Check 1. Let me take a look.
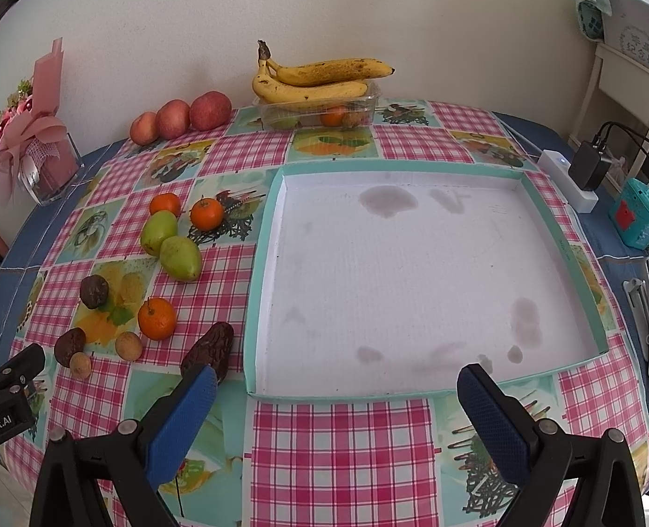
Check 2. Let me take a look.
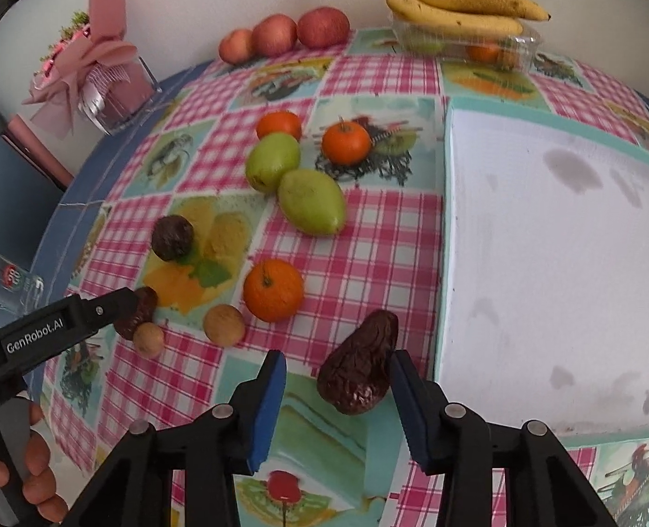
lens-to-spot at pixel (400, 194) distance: 188 mm
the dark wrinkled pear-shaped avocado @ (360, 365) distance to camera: 121 mm
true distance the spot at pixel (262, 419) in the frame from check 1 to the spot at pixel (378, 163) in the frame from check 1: 264 mm
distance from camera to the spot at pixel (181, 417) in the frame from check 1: 72 mm
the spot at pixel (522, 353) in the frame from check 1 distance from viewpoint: 182 mm
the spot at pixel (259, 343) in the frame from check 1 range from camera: 203 mm
